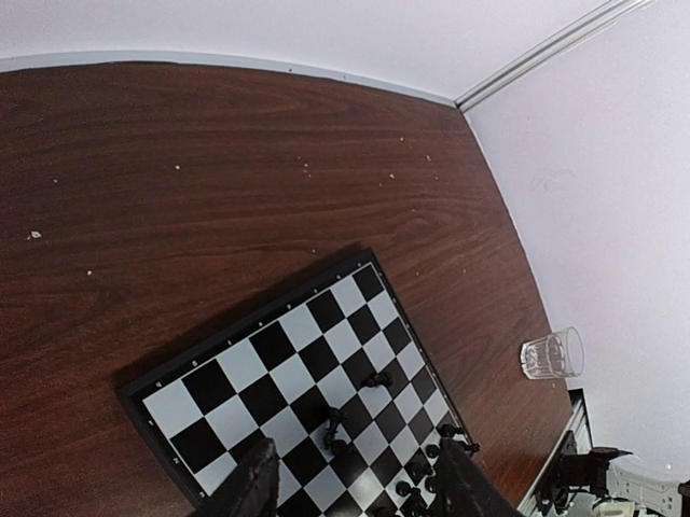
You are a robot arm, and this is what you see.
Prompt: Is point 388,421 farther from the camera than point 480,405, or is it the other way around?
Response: Point 480,405

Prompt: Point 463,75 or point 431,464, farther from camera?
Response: Point 463,75

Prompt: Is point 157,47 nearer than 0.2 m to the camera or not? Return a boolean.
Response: False

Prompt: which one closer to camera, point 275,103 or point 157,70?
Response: Point 157,70

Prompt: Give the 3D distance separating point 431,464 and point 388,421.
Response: 0.08 m

